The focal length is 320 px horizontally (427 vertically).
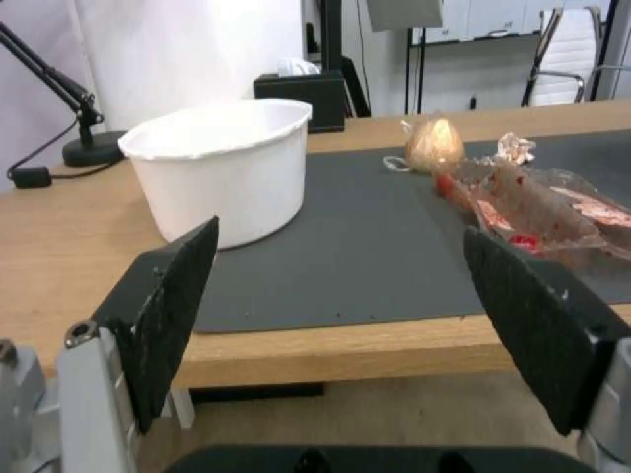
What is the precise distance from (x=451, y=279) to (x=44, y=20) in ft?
3.123

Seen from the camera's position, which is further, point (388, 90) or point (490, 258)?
point (388, 90)

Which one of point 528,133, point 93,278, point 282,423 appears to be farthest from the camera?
point 282,423

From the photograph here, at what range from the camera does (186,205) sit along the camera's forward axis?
323mm

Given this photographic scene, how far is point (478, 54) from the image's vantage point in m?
2.840

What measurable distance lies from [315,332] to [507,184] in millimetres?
299

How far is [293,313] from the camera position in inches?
10.55

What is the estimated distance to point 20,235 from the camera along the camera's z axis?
0.421 m

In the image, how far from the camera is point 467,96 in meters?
2.972

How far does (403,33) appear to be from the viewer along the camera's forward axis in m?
2.759

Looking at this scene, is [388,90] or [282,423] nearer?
[282,423]

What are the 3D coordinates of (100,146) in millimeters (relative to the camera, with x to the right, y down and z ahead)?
(-447, -142, 657)

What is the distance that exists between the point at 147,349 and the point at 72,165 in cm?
73.8

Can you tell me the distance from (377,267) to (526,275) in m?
0.224

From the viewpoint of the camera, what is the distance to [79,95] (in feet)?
2.141

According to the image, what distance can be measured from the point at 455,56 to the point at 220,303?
3.150 meters

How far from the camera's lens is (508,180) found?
39.8cm

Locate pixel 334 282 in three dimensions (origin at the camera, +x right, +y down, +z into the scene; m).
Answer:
(0.018, 0.031, 0.297)

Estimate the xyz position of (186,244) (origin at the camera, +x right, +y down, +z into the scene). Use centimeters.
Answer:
(-4.2, 0.2, 10.3)

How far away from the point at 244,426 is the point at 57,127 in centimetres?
88.9

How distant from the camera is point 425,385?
3.964 feet

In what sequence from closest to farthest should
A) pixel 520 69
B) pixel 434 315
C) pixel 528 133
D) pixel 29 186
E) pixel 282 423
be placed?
pixel 434 315 → pixel 29 186 → pixel 528 133 → pixel 282 423 → pixel 520 69

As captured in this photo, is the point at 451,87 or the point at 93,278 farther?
the point at 451,87
